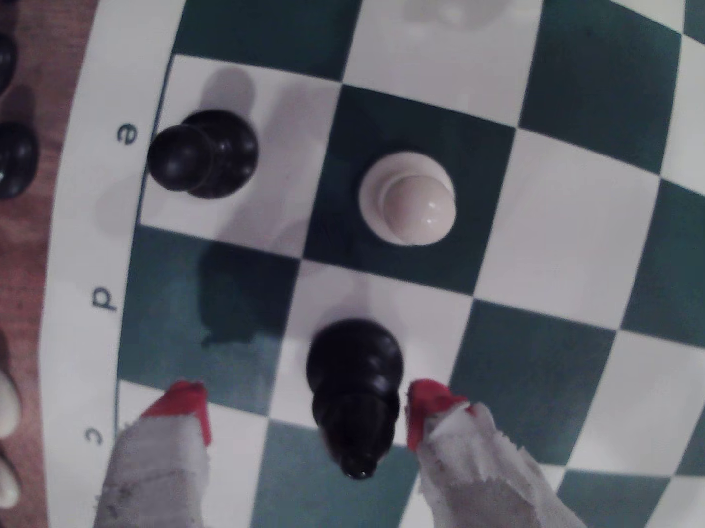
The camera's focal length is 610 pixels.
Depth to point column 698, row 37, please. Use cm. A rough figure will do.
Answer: about 12 cm
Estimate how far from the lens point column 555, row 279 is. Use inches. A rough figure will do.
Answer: about 5 in
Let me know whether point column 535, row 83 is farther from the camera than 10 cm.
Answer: yes
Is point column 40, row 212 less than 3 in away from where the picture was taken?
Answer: no
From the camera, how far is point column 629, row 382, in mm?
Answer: about 133 mm
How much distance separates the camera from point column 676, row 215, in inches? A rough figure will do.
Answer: about 5 in
